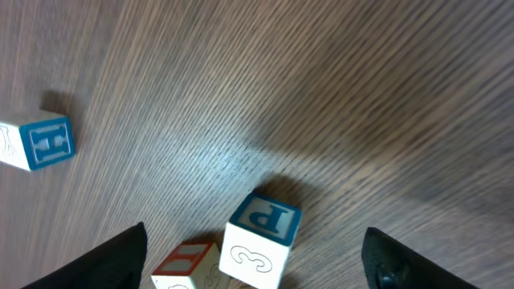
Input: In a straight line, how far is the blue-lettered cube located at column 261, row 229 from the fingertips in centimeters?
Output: 2.0 cm
